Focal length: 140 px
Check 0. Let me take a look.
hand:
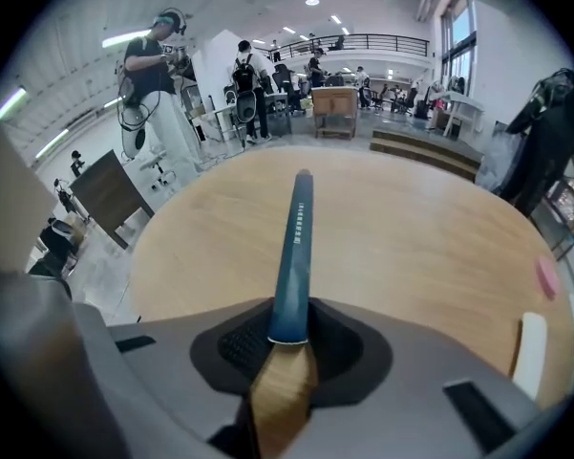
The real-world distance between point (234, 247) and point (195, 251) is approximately 6.1 cm.
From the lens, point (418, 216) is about 15.6 cm away.
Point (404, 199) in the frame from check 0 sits 18.1 cm from the camera.
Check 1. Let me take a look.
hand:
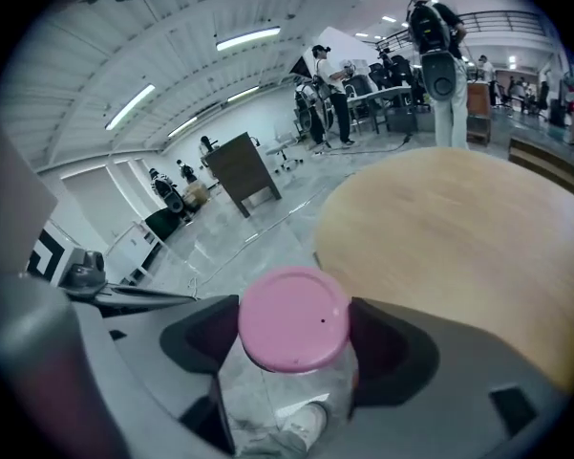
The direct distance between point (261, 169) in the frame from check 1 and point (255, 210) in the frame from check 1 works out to 48.0 cm.
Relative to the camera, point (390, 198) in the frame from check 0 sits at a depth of 18.7 cm.
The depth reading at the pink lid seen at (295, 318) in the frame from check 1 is 8.1 cm.
